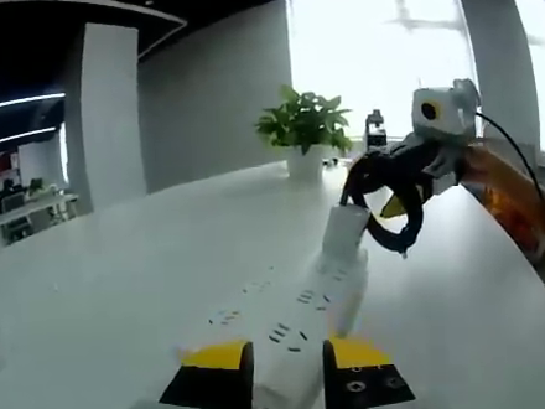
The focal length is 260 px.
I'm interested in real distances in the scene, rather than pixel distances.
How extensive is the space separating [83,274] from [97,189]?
223.9 cm

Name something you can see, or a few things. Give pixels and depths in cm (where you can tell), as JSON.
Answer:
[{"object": "white desk", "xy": [97, 317], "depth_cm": 20.0}, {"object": "potted plant", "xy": [304, 131], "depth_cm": 88.9}, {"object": "white power strip", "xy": [309, 310]}, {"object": "black coiled cable", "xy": [380, 206]}]

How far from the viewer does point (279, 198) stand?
2.127 ft

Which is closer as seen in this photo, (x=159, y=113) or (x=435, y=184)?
(x=435, y=184)

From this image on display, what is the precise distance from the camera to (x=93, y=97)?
1921mm

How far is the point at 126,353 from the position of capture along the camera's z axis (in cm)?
15.7

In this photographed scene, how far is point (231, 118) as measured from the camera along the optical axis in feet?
8.406

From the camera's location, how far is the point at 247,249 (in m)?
0.354

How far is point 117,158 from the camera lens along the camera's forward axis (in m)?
2.222

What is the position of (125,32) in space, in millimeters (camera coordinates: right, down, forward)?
(-1638, -1918, 2089)

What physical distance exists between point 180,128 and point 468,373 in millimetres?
3148

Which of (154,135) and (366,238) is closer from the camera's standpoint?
(366,238)

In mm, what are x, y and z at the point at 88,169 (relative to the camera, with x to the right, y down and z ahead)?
(-1694, -344, 1956)

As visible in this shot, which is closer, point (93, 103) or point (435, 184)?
point (435, 184)

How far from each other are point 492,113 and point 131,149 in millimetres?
3407

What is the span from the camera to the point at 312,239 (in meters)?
0.370

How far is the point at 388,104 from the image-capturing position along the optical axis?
6.608ft

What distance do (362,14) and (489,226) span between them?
8.011 feet
